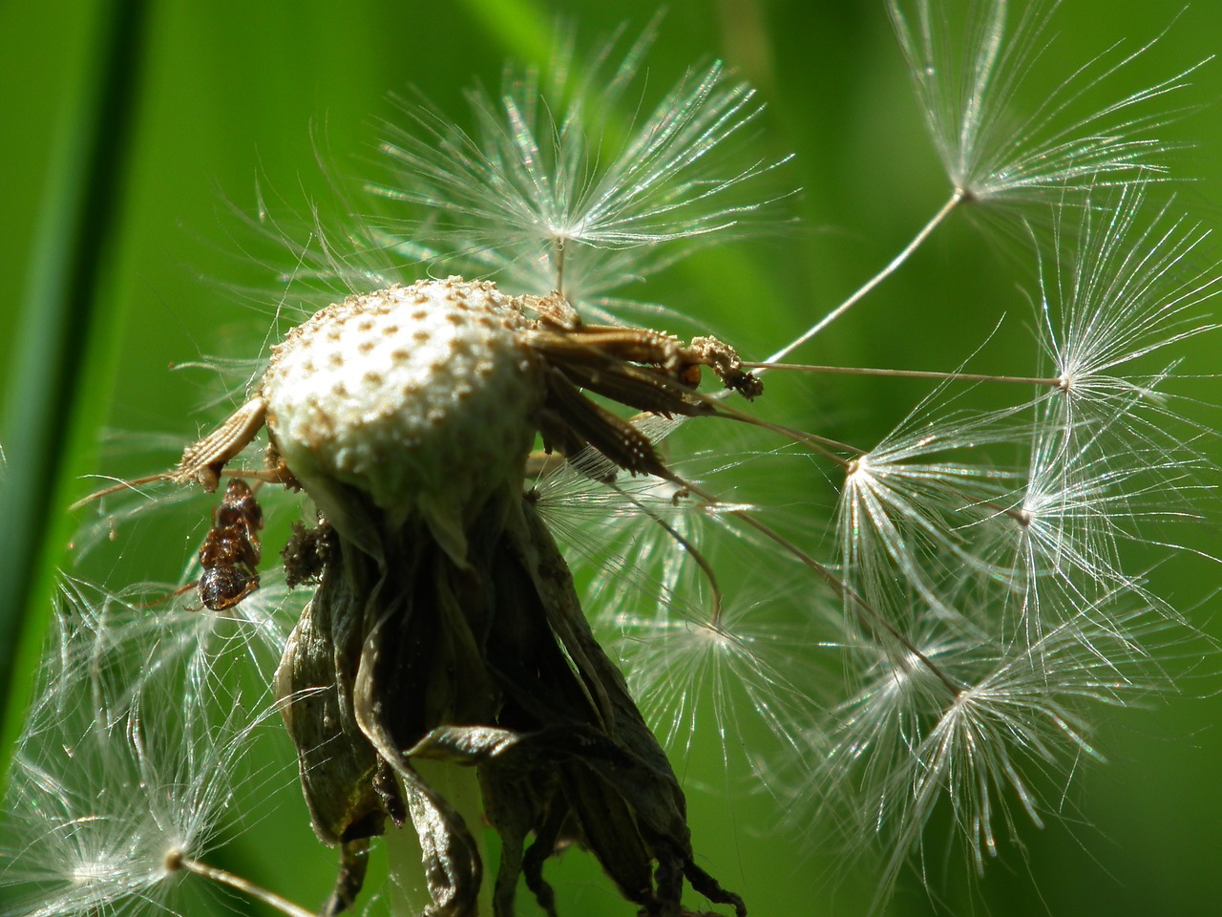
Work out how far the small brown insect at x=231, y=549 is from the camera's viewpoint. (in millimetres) 42 mm.
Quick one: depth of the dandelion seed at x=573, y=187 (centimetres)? Around 5.0 cm.
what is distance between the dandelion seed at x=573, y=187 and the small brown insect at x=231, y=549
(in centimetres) Estimated: 1.6 cm.
